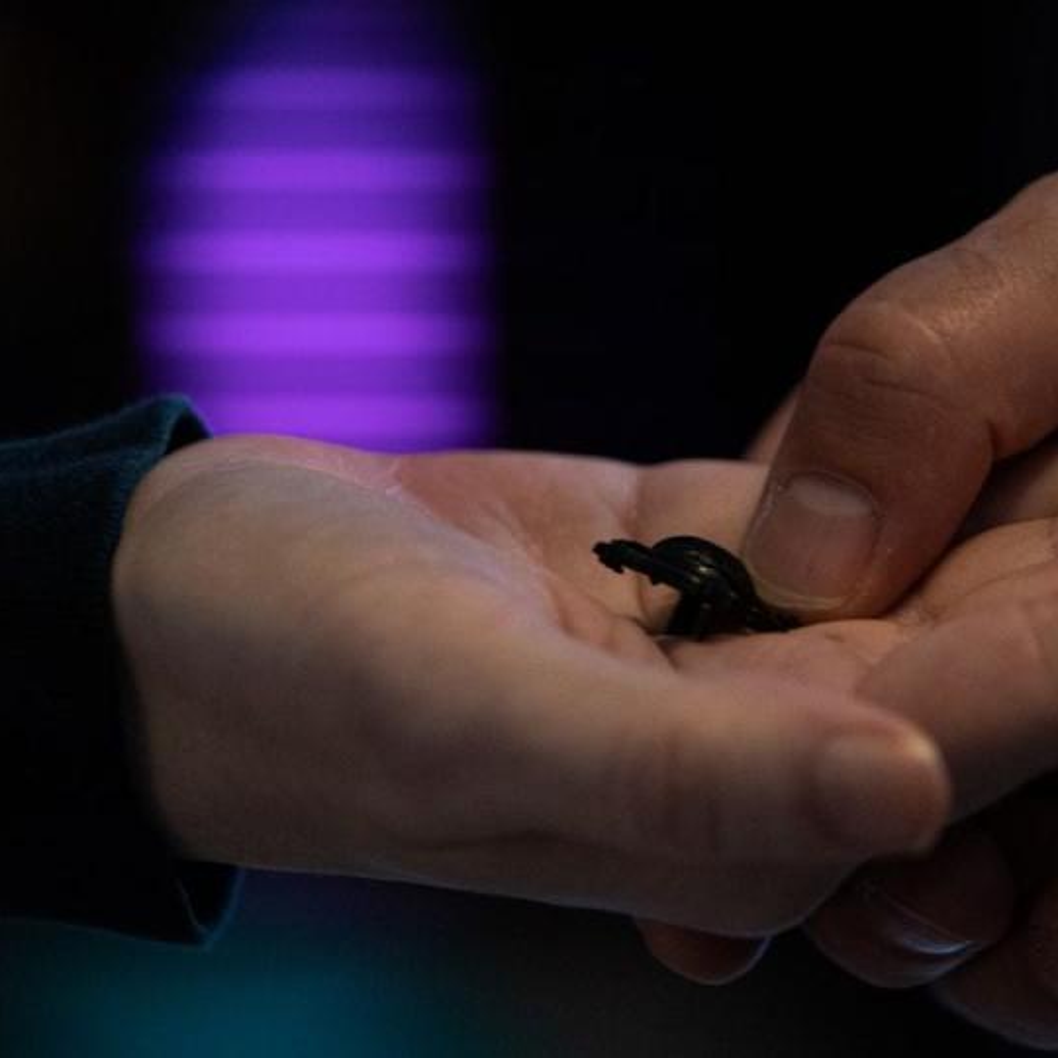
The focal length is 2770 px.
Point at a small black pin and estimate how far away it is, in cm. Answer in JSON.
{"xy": [698, 584], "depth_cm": 34.2}
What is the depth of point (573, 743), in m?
0.266
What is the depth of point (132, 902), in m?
0.349
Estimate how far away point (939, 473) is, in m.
0.350
